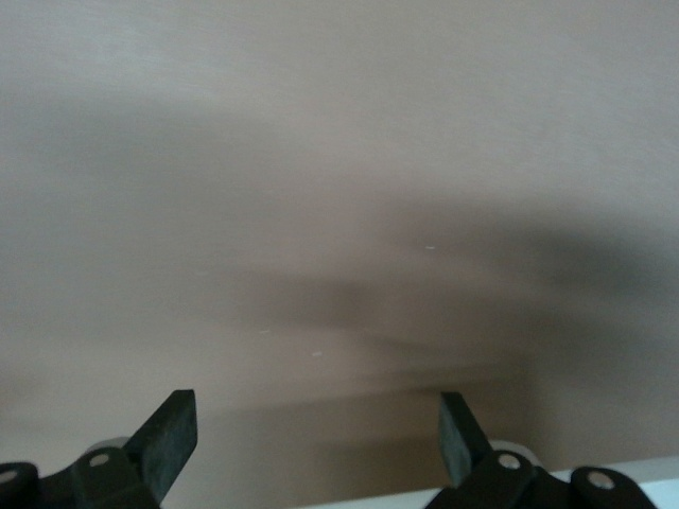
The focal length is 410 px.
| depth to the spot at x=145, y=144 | 22.2 centimeters |
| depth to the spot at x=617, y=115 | 21.1 centimeters |
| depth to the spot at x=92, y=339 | 25.8 centimeters |
